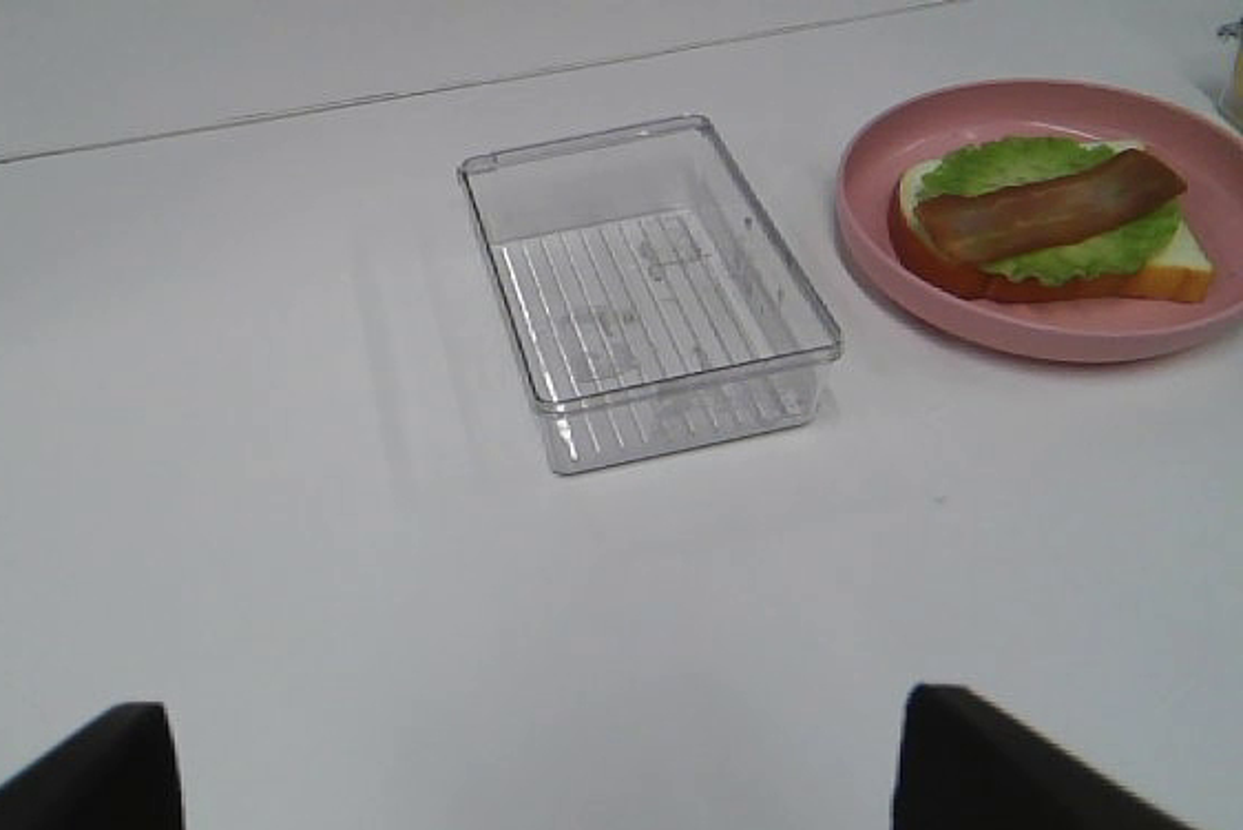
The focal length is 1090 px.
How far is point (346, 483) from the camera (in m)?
0.482
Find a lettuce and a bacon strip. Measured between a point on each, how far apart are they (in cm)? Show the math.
Lettuce: at (1018, 160), depth ~ 56.3 cm
Bacon strip: at (1018, 220), depth ~ 52.3 cm
Difference across the image ~ 4.3 cm
Depth difference = 56.3 - 52.3 = 4.0 cm
Distance = sqrt(difference across the image**2 + depth difference**2) = sqrt(4.3**2 + 4.0**2) = 5.9 cm
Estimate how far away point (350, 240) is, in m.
0.601
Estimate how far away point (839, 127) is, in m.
0.645
